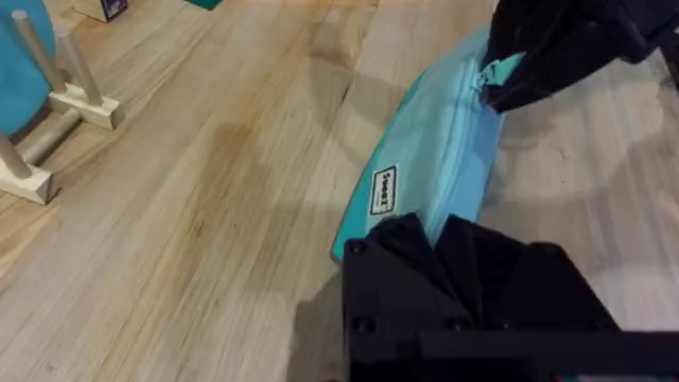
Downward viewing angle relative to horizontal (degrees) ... 54 degrees
